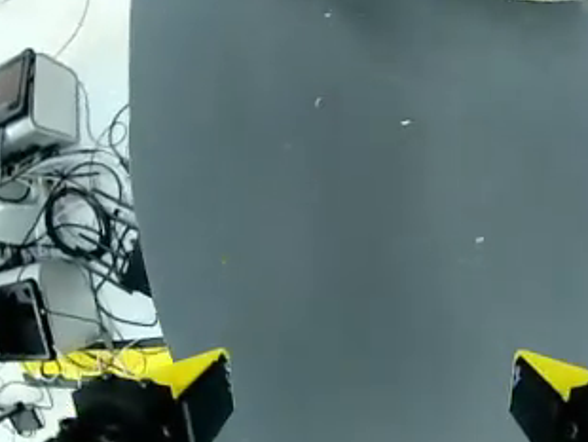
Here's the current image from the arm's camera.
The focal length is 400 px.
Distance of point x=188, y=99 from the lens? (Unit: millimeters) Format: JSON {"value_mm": 294}
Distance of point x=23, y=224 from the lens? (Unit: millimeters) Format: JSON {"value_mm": 939}
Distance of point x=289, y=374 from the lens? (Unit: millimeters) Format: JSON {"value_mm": 281}
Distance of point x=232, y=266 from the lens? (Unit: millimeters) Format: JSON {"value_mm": 287}
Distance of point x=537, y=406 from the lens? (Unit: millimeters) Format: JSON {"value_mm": 76}
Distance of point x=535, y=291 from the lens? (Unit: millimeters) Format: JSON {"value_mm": 255}
